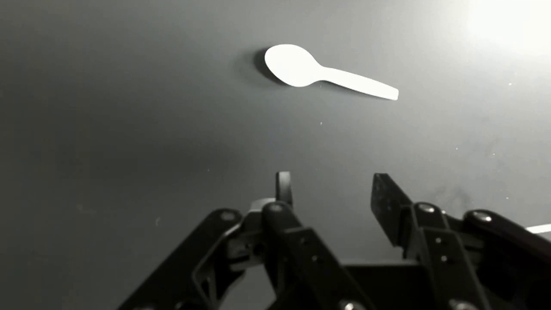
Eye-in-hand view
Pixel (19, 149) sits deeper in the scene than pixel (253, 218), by 9 cm.
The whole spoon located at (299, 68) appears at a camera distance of 27 cm.
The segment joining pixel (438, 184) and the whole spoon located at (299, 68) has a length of 23 cm.
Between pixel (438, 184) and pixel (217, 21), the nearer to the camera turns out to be pixel (217, 21).
